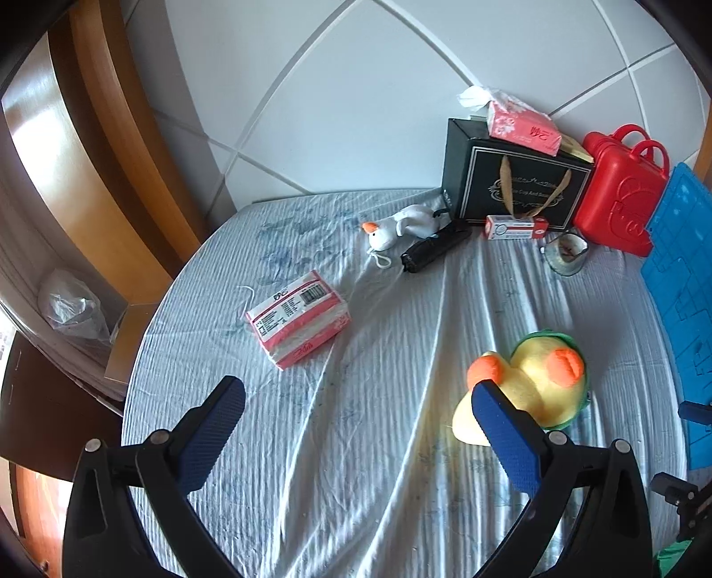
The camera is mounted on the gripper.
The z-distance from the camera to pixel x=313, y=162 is 52.5 cm.
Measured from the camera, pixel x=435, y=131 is 45.3 cm away.
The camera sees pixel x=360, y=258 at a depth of 45.6 cm.
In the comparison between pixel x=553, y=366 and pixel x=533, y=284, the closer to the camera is pixel x=553, y=366.
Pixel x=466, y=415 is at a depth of 25.7 cm.
